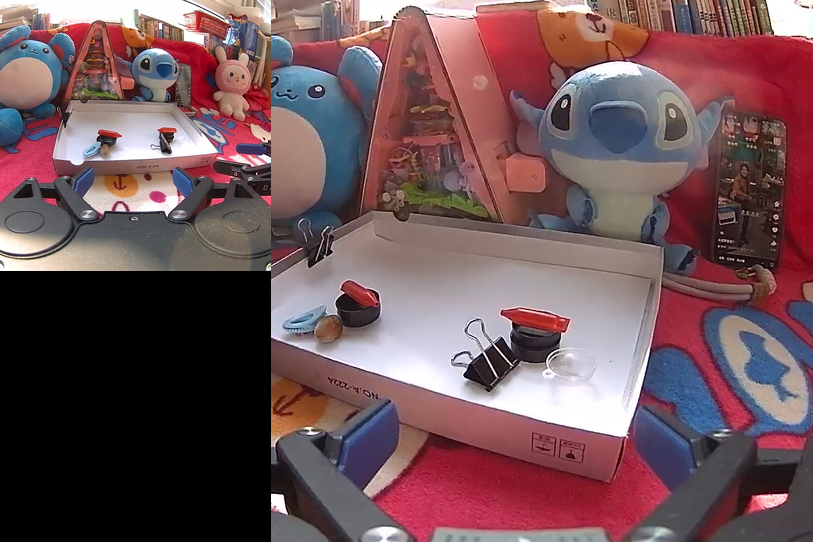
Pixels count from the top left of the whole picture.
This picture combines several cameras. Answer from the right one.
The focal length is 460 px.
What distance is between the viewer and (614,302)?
36.5 centimetres

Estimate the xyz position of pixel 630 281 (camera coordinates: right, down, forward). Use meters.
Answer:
(0.077, 0.008, 0.395)

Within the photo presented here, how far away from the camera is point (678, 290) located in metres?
0.385

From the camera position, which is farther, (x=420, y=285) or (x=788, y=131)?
(x=788, y=131)

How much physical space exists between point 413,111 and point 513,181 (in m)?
0.124

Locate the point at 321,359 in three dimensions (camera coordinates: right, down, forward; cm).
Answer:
(-12.7, 5.0, 24.1)

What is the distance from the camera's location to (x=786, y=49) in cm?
39.8

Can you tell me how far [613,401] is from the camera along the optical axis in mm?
267

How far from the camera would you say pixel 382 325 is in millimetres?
328

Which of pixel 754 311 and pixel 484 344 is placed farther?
pixel 754 311

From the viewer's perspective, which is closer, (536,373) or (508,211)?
(536,373)

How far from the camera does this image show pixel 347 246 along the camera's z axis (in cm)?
42.8

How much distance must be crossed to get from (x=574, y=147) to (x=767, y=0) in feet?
1.133

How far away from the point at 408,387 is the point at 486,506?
73mm

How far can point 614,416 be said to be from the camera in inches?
10.00

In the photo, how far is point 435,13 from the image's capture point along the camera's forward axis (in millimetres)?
375

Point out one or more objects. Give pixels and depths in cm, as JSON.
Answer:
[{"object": "phone", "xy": [750, 187], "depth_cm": 43.6}]

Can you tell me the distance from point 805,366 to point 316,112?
1.653 ft
